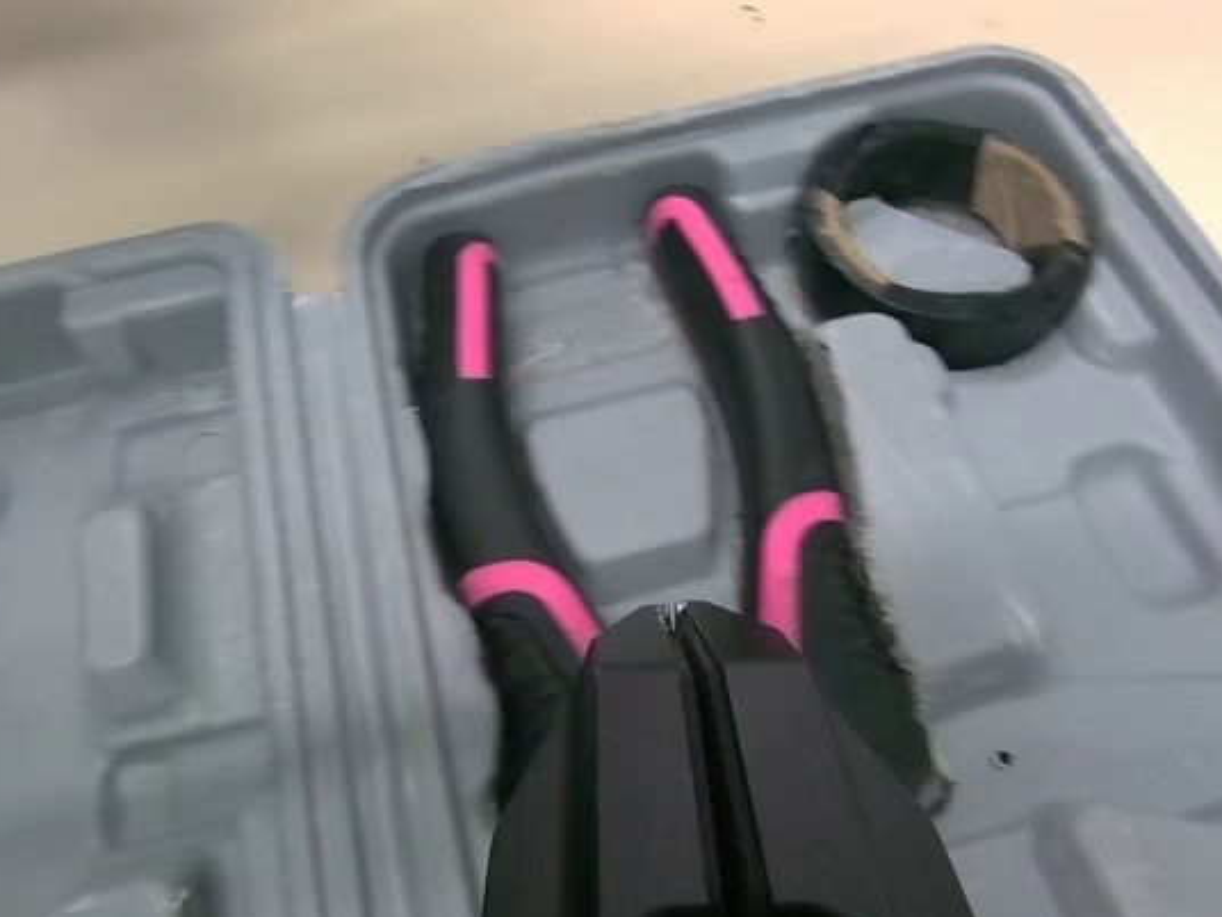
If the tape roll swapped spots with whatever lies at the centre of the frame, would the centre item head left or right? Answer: Right.
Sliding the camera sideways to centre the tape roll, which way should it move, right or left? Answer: Right.
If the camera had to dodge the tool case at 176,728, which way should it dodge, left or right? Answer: Right.
